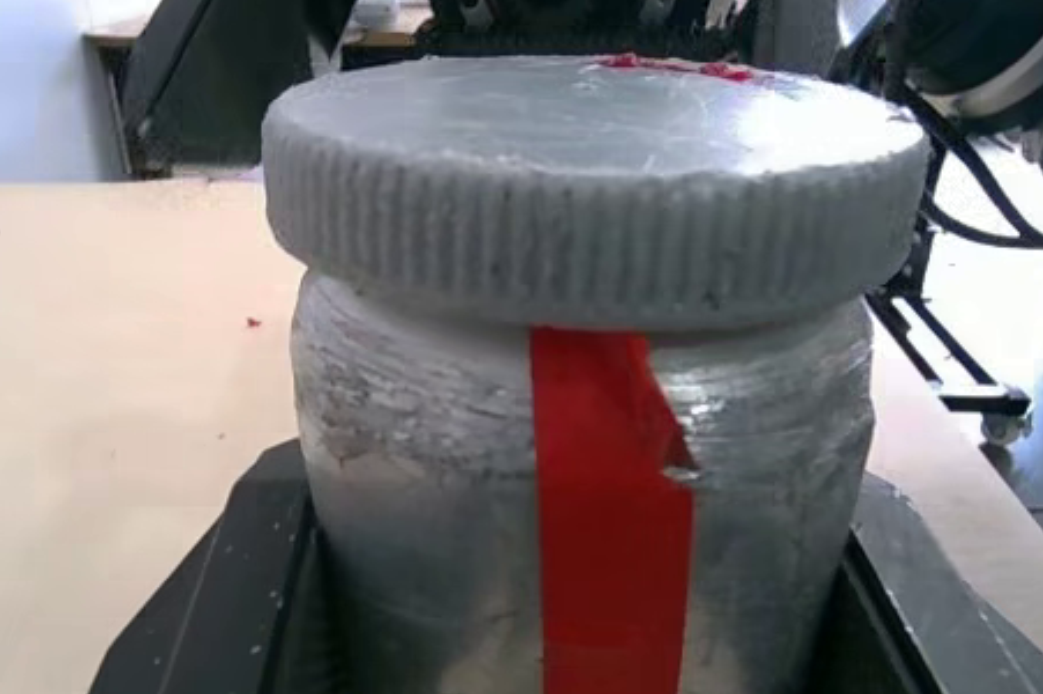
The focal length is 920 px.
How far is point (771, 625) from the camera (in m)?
0.066
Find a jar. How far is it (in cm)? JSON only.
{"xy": [507, 223], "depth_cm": 5.5}
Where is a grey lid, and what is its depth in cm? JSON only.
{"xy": [583, 193], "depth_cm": 5.4}
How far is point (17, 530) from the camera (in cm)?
30.9
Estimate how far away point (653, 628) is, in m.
0.063
